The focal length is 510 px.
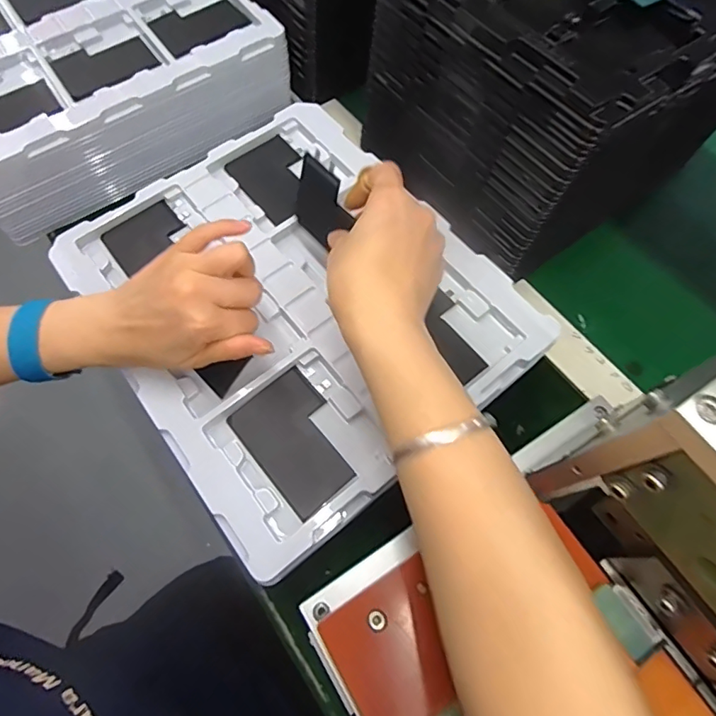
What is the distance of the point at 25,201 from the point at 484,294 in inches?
16.16

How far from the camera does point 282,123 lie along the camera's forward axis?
0.458 m

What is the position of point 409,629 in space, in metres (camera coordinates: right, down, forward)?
(0.024, 0.135, 0.268)

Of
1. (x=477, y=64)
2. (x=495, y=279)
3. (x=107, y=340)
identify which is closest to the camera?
(x=107, y=340)

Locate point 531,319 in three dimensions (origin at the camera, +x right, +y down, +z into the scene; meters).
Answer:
(0.130, -0.030, 0.395)

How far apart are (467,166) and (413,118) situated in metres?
0.073

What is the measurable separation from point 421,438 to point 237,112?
413 mm

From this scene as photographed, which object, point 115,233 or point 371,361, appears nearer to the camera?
point 371,361

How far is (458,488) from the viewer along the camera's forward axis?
9.01 inches

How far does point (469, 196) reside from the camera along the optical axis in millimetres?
425

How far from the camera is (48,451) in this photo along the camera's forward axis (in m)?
0.820

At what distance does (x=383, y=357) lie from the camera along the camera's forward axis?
0.253m

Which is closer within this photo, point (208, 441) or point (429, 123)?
point (208, 441)

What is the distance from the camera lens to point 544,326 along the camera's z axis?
0.393 m

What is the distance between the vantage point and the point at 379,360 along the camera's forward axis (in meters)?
0.253

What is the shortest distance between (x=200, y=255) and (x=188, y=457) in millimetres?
138

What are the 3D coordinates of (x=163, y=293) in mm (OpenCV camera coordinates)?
(-131, -44, 328)

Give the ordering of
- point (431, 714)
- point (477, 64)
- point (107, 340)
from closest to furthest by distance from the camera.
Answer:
point (431, 714) → point (107, 340) → point (477, 64)

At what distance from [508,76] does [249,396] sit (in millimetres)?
286

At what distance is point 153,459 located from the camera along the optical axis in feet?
2.942

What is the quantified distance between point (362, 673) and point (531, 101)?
13.94 inches

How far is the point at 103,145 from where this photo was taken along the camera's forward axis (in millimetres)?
430

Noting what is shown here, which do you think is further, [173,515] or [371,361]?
[173,515]
